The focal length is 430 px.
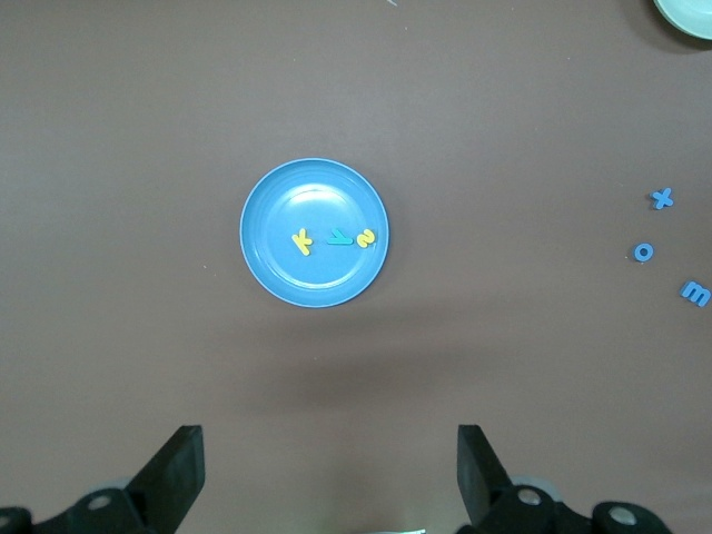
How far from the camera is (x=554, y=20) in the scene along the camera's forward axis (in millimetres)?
547

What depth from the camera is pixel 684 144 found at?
1.861 feet

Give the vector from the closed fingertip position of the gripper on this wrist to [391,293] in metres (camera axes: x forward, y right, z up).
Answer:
(0.440, 0.055, 0.032)

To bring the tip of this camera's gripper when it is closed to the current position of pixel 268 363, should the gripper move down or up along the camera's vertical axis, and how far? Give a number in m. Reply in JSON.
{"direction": "down", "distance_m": 0.070}

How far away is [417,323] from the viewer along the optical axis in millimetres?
610

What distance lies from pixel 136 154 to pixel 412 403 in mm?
521

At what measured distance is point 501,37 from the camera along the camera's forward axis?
0.551 metres

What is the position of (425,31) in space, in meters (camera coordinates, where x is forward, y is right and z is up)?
(0.552, 0.085, 0.310)

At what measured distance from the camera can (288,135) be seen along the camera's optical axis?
0.576 meters

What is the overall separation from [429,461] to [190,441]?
577mm

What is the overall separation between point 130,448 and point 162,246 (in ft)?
1.040

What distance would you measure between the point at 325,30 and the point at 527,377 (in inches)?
21.68

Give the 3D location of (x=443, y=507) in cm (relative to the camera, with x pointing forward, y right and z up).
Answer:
(65.3, 12.8, -36.0)

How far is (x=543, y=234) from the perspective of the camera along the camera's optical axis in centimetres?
58.8

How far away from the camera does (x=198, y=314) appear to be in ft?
2.017

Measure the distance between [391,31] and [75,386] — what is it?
2.209 ft

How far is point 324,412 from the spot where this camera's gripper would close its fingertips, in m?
0.493

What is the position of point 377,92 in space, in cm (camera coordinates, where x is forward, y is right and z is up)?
(56.5, 2.4, 23.5)

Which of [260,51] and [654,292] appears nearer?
[260,51]

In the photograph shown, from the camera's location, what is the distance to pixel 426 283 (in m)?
0.601

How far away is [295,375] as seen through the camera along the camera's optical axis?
0.626 metres

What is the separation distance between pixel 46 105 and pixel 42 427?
0.470 m

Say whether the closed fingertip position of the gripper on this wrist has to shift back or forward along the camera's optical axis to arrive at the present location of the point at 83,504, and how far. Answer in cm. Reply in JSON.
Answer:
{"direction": "back", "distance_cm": 6.2}

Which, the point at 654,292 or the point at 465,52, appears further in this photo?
the point at 654,292

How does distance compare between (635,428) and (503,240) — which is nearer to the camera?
(503,240)
